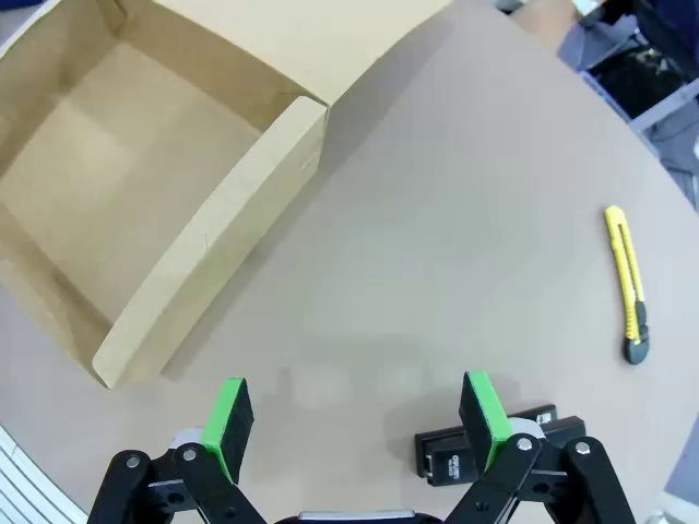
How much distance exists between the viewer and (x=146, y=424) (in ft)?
0.766

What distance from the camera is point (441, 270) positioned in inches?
11.06

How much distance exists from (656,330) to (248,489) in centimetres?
39.4

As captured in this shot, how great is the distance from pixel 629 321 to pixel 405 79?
29.3 cm

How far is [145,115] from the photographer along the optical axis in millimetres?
263

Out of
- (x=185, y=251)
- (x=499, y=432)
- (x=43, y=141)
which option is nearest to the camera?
(x=499, y=432)

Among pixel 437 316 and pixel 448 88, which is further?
pixel 448 88

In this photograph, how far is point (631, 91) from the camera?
1.063 m

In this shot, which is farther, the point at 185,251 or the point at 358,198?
the point at 358,198

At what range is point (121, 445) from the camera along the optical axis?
22.8cm

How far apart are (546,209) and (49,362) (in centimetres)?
41.1

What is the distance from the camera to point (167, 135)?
0.865ft

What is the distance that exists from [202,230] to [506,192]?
0.771 ft

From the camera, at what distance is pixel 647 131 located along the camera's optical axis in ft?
3.684

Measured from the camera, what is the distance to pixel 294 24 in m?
0.202

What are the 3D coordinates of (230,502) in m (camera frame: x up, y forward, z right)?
(-0.052, 0.076, -0.027)

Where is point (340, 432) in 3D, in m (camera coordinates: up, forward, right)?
(-0.109, 0.253, -0.007)
